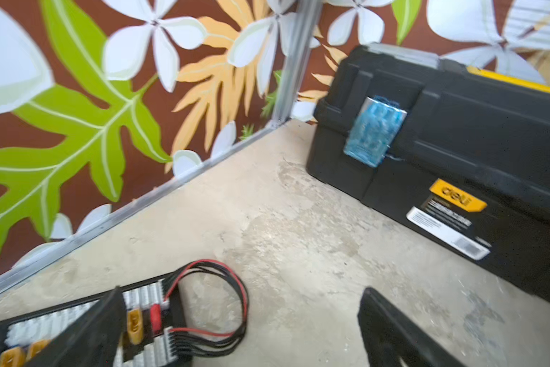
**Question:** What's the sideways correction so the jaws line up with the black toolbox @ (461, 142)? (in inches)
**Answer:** 9.2 in right.

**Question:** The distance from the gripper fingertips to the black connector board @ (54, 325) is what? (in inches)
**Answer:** 6.2 in.

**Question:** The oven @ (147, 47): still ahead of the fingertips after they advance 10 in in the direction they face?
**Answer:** Not in view.

